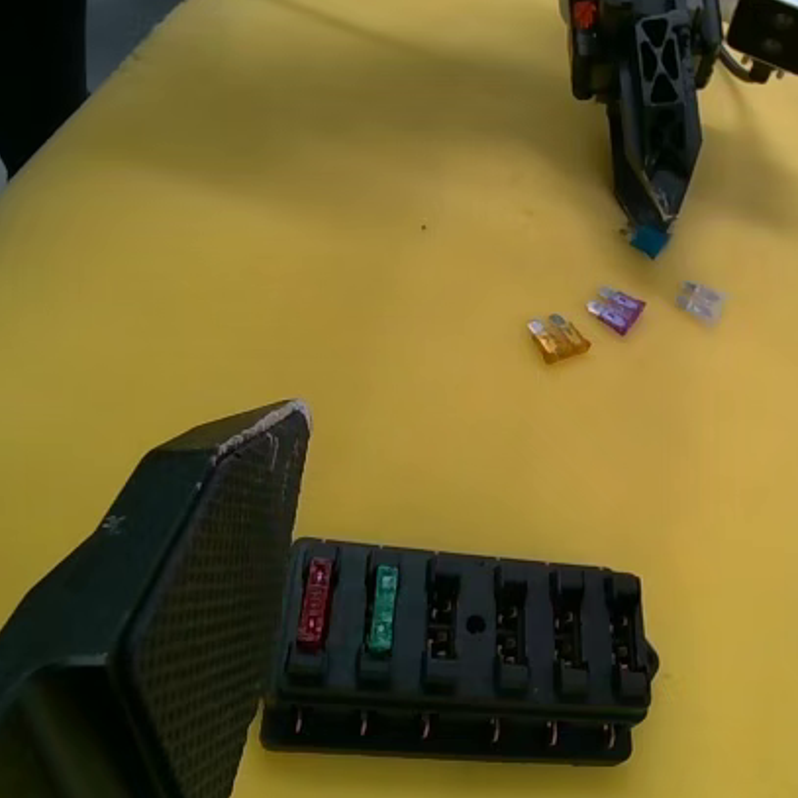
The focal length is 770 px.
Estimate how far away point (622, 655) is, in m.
0.19
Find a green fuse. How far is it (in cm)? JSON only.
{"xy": [387, 575], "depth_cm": 18.1}
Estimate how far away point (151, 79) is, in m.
0.29
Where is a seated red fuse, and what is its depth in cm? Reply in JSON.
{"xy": [316, 598], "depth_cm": 17.2}
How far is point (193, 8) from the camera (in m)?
0.33
